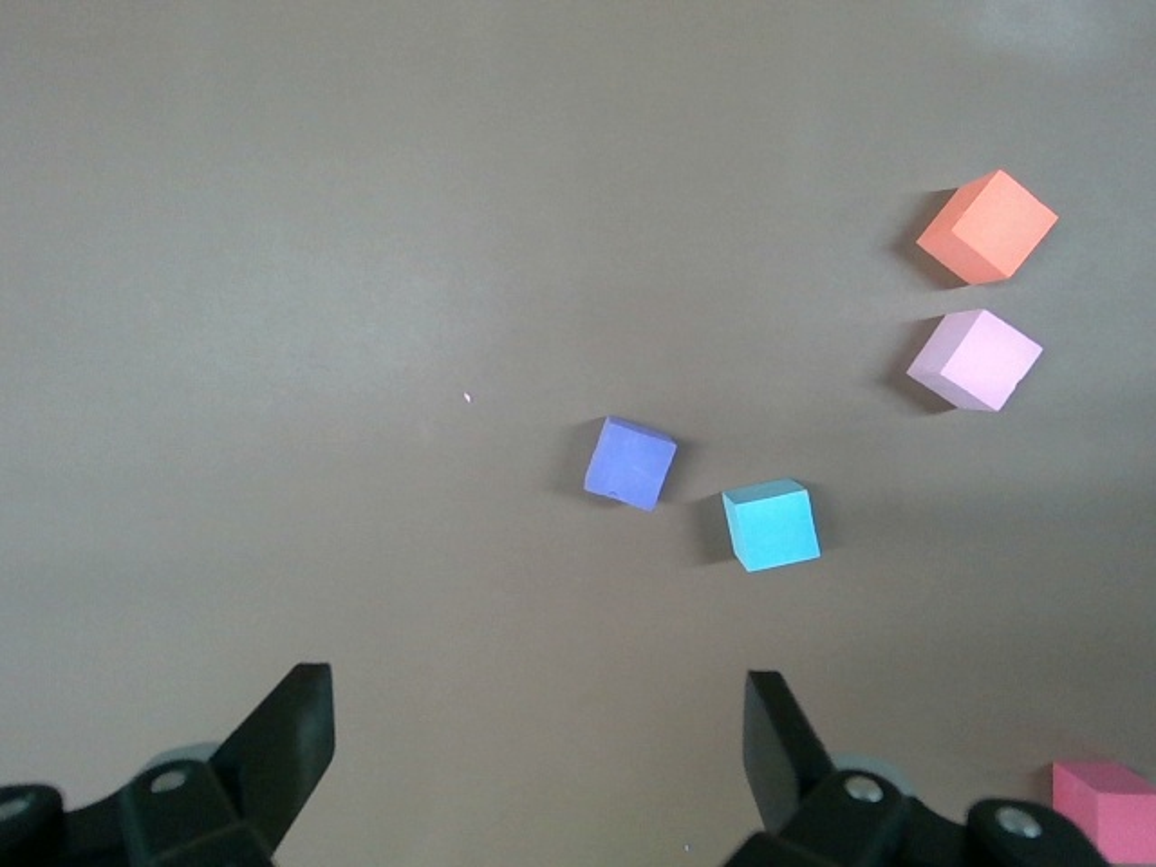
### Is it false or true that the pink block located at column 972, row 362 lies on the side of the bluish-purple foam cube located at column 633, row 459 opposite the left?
true

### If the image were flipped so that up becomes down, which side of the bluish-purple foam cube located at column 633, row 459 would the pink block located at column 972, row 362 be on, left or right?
right

